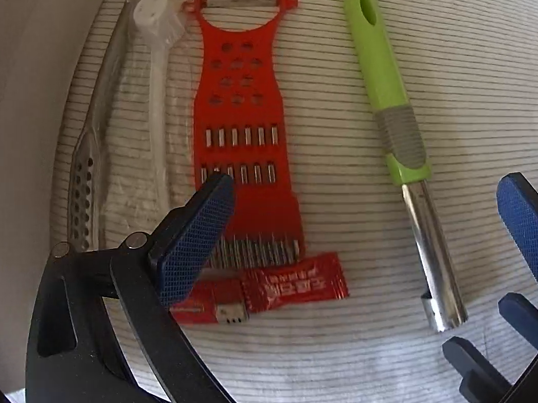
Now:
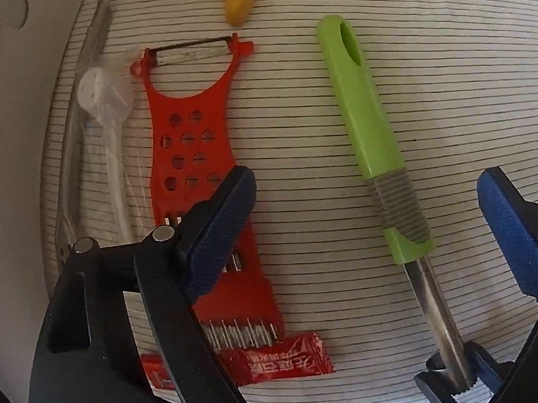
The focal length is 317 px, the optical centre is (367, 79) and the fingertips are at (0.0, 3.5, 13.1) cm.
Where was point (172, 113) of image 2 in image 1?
[223, 42]
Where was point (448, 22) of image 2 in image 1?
[451, 9]
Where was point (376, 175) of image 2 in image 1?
[385, 109]
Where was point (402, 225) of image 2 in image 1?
[404, 154]
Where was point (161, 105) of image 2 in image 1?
[214, 35]
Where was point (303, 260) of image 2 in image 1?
[326, 180]
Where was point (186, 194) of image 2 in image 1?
[231, 109]
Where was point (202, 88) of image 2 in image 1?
[251, 27]
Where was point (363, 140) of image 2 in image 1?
[376, 83]
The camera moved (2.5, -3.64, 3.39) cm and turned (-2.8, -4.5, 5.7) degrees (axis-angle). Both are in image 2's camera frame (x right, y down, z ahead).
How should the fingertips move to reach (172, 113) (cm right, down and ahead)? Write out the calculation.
Match in image 1: (223, 42)
Lens distortion: too large to triangulate
Depth ≈ 12.9 cm
Right of the camera ≈ -9.2 cm
Down from the camera ≈ 1.6 cm
From the fingertips = (right, down, depth) - fingertips = (-9.2, 1.6, 12.9) - (0.0, 3.5, 13.1) = (-9.2, -1.9, -0.2) cm
Would closing now pinch that exact spot? no
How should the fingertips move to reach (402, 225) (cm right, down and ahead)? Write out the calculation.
Match in image 1: (404, 154)
Lens distortion: too large to triangulate
Depth ≈ 12.0 cm
Right of the camera ≈ 1.5 cm
Down from the camera ≈ 6.0 cm
From the fingertips = (right, down, depth) - fingertips = (1.5, 6.0, 12.0) - (0.0, 3.5, 13.1) = (1.5, 2.5, -1.1) cm
Would closing now pinch that exact spot? no
